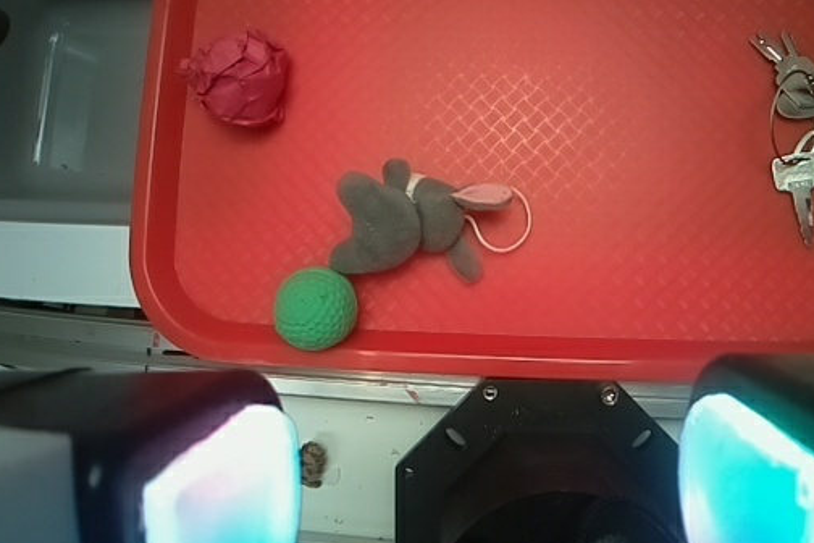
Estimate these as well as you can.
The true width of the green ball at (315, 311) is 4.0cm.
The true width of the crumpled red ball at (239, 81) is 5.0cm.
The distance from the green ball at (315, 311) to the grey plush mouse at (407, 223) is 6.2cm.
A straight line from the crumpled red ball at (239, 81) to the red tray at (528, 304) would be 18.9cm long.
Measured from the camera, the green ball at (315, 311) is 25.8cm away.
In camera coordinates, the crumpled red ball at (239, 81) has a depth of 27.0cm.
